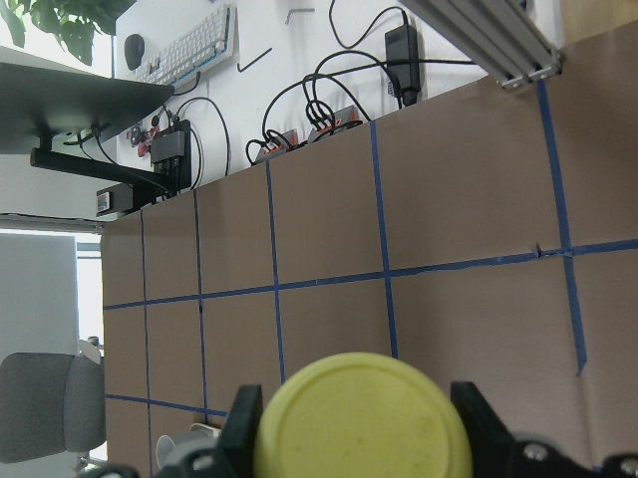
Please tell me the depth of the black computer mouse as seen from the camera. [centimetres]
137.8 centimetres.
